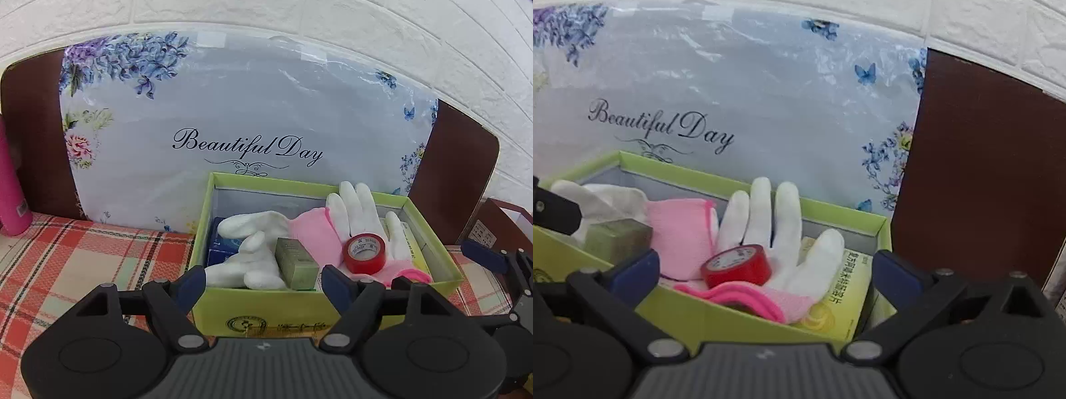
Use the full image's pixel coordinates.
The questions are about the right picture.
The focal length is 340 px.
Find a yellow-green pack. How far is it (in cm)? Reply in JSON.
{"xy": [848, 279], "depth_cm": 23.4}
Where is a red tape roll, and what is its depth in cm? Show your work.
Position in the image: (738, 265)
Edge pixels: (700, 268), (769, 263)
Apparent size = √((769 - 700)² + (268 - 263)²) = 69 px
Physical size ≈ 4.6 cm
Depth = focal length × physical size / apparent size = 340 × 4.6 / 69 = 22.7 cm
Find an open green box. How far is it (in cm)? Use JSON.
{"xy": [691, 314], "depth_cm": 15.9}
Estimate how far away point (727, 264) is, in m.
0.217
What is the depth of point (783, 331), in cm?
14.7
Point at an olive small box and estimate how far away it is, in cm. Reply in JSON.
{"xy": [620, 238], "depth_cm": 20.7}
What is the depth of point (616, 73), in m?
0.316
